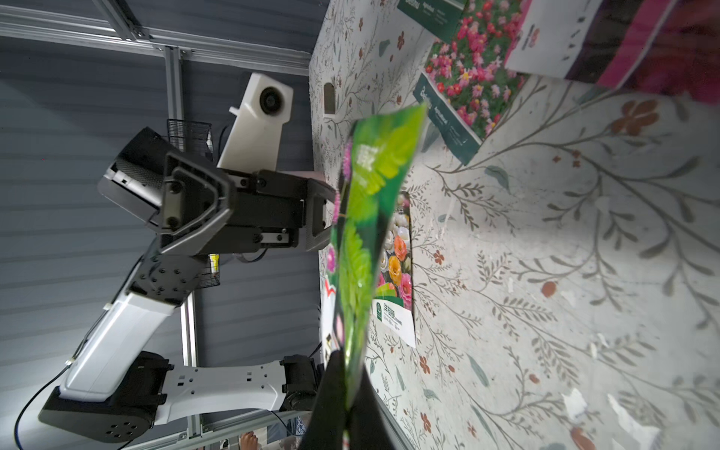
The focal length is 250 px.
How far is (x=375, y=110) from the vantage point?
1.208 ft

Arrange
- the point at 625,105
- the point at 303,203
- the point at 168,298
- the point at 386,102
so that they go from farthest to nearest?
the point at 386,102
the point at 168,298
the point at 303,203
the point at 625,105

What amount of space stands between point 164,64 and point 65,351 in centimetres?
72.1

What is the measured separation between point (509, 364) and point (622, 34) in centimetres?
19.3

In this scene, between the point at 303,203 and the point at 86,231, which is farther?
the point at 86,231

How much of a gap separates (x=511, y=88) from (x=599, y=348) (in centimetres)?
15.4

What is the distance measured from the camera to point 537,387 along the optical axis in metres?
0.167

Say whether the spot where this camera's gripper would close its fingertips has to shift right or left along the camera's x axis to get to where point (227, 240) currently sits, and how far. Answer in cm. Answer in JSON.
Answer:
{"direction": "left", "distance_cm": 9.6}

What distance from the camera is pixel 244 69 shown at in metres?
0.747

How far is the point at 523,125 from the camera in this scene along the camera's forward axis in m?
0.166

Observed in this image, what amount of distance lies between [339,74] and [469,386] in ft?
1.656

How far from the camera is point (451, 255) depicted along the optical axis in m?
0.235

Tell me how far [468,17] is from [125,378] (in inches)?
22.15

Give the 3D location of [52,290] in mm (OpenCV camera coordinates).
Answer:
(-711, 158, 604)

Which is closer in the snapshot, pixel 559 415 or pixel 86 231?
pixel 559 415

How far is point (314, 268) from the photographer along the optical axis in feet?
2.684

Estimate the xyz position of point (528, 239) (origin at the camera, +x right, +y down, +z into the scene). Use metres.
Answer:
(0.120, 0.011, 0.167)

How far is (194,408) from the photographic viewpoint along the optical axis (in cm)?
38.9

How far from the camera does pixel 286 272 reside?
31.16 inches

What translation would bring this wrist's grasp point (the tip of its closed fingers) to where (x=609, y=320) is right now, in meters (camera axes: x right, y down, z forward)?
(0.134, -0.003, 0.035)

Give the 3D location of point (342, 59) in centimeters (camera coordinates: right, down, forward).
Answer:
(-1.1, -28.7, 48.0)

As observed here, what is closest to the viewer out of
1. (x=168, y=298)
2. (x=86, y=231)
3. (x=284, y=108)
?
(x=284, y=108)

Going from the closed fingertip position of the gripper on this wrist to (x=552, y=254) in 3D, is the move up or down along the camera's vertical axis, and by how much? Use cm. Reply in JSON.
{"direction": "up", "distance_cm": 3.1}

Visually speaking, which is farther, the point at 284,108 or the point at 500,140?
the point at 284,108

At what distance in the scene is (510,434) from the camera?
18.8cm

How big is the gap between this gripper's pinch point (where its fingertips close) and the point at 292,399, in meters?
0.450

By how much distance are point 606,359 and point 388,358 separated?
281mm
